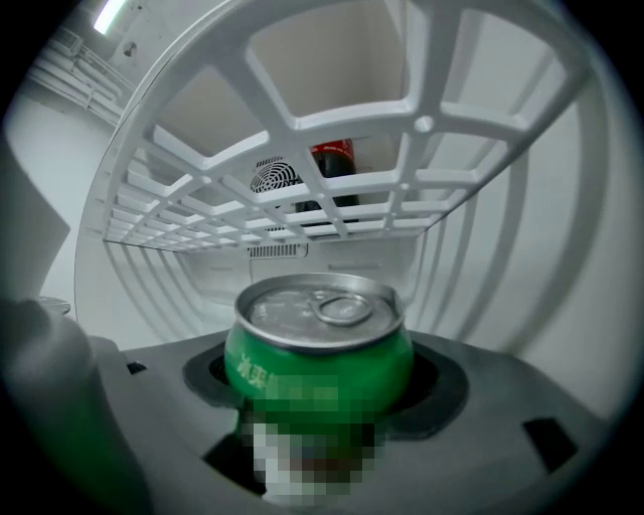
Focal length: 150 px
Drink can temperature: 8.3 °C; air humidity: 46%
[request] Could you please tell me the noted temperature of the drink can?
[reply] 8.3 °C
[request] Is pixel (314, 370) at less than 3 cm from the camera? True or false?
[reply] false
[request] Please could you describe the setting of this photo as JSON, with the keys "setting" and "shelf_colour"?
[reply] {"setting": "inside what looks like a refrigerator", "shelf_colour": "white"}
[request] Tell me how far into the scene pixel (310, 190) sits, measured from the camera. [centimeters]
[reply] 6.0 cm
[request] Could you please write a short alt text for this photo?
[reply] A wide-angle view of a green drink can in front of a white shelf with a grid of openings.
[request] Judging by depth only, is the cola bottle at (331, 162) nearer to the viewer than pixel (219, 213)? True or false?
[reply] false
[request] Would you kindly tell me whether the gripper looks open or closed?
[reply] Closed around the can, it appears
